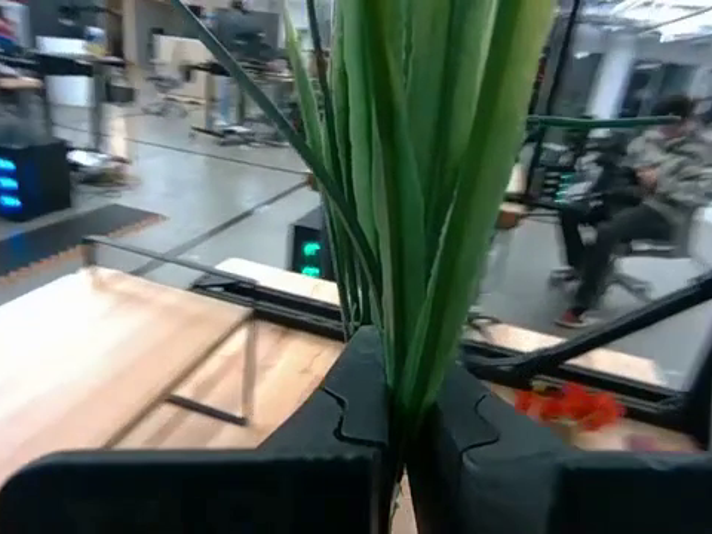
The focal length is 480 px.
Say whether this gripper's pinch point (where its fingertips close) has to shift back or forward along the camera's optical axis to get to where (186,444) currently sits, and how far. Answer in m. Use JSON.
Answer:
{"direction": "forward", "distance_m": 0.398}

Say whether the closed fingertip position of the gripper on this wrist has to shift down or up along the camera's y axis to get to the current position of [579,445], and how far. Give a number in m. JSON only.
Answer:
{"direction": "down", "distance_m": 0.196}

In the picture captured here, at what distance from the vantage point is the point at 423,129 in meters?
0.084

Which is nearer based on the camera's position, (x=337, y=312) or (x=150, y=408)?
(x=150, y=408)

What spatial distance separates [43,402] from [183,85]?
19.507 feet

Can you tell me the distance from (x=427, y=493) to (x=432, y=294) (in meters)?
0.032

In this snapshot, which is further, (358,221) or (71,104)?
(71,104)

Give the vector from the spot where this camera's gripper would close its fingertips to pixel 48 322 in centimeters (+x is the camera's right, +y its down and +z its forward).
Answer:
(-28.2, 2.9, 31.1)

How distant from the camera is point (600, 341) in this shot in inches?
24.73

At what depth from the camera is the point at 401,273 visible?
0.086m

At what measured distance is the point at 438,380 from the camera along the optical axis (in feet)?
0.254

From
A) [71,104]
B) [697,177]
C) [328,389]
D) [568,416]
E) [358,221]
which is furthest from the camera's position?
[71,104]

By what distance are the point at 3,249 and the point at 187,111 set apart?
3527 mm

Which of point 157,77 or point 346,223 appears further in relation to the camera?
point 157,77

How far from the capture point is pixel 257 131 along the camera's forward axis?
5864 millimetres

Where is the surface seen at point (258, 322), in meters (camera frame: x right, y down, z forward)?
(-0.152, 0.087, 0.753)

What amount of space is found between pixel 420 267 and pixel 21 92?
4289 millimetres

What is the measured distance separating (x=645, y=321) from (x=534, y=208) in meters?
1.141

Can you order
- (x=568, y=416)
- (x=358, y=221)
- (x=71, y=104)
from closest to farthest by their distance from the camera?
(x=358, y=221) → (x=568, y=416) → (x=71, y=104)

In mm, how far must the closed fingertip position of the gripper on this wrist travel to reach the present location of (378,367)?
26

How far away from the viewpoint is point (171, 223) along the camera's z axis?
11.133ft

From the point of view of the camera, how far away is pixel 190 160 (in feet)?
16.491

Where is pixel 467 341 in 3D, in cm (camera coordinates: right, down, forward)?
(16.8, 11.3, 72.4)

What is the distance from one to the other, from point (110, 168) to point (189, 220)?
126.6cm

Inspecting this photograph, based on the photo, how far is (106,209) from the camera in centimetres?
345.2

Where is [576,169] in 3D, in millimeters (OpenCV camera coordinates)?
(1085, -478, 2371)

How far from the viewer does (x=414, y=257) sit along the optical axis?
0.086 meters
